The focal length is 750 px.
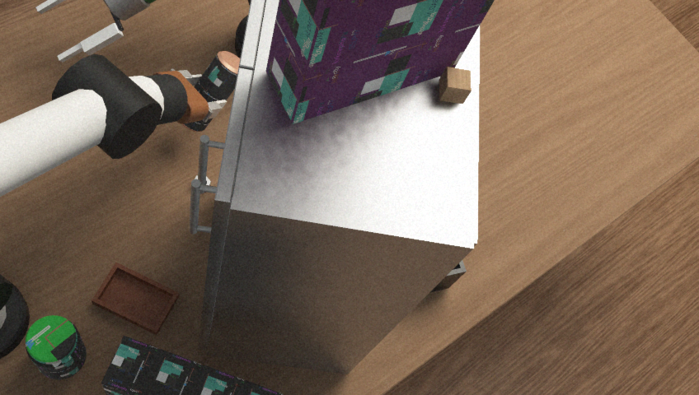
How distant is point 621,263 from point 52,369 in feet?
5.638

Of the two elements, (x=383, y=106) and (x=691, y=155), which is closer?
(x=383, y=106)

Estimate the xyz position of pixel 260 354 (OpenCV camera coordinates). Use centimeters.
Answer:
(-13.0, 23.0, 109.8)

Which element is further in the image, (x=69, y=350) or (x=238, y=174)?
(x=69, y=350)

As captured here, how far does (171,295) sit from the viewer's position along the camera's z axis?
115.6cm

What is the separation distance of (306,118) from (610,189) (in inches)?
35.63

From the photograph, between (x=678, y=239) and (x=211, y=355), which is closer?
(x=211, y=355)

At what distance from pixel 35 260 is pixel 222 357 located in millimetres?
323

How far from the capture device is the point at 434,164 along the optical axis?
27.65 inches

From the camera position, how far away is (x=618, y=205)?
1.408 m

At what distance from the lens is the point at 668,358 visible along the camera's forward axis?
6.993 ft

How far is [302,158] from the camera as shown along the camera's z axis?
26.63 inches

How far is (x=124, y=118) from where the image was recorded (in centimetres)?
93.5

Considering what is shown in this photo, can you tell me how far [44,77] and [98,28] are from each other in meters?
0.136

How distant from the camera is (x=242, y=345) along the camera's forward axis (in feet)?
3.475

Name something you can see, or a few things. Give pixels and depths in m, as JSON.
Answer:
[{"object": "cube", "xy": [455, 85], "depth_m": 0.715}, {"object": "tray", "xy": [135, 298], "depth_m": 1.147}, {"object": "jar", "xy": [55, 347], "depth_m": 0.992}]

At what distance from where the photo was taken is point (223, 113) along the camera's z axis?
1315mm

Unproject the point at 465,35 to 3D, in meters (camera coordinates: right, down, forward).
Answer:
(0.106, -0.149, 0.689)
